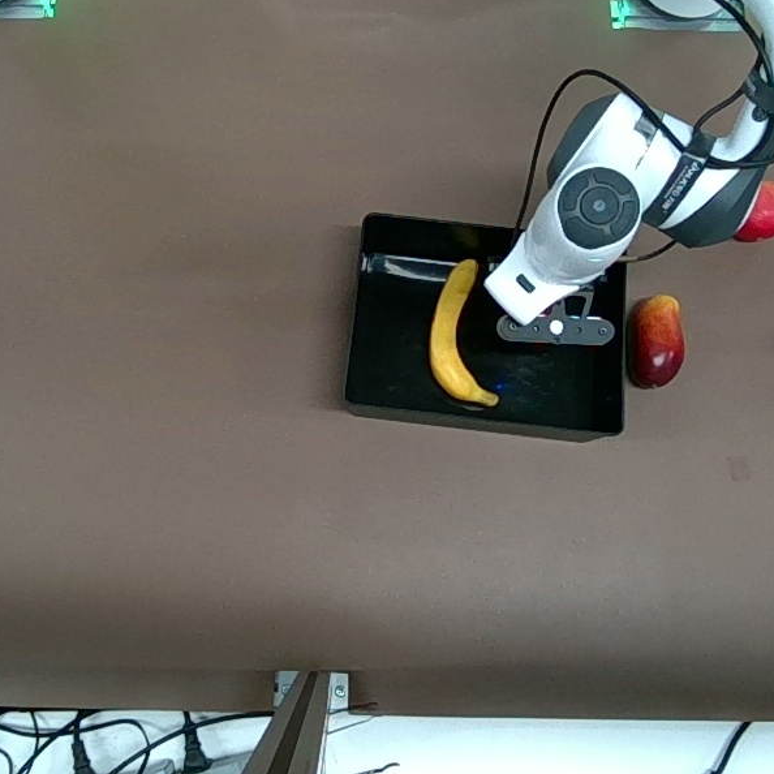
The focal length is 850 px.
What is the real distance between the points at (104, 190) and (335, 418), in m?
0.448
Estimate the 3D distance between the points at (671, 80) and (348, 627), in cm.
87.3
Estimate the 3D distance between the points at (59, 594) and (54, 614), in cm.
2.3
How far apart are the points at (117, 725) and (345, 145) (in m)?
0.781
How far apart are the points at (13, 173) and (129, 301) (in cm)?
25.5
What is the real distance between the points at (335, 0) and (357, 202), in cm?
32.7
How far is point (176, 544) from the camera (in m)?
1.015
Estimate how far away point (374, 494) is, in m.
1.036
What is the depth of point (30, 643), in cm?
97.8
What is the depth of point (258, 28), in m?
1.241
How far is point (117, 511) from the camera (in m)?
1.029
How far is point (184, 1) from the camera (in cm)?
126.6
